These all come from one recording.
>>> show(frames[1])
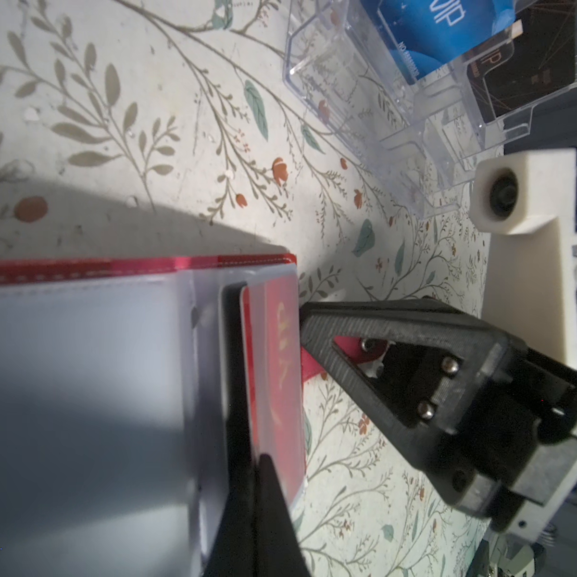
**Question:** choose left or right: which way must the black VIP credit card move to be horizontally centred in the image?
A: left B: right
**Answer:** A: left

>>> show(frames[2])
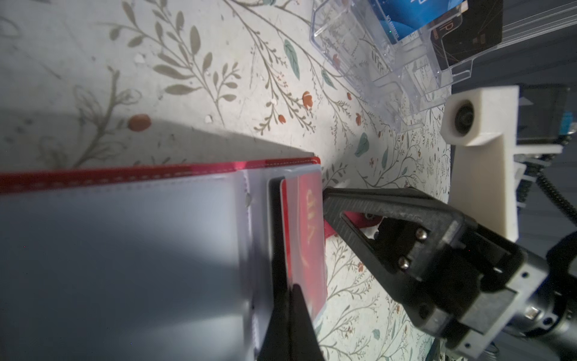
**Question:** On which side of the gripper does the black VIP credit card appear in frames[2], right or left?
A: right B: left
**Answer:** A: right

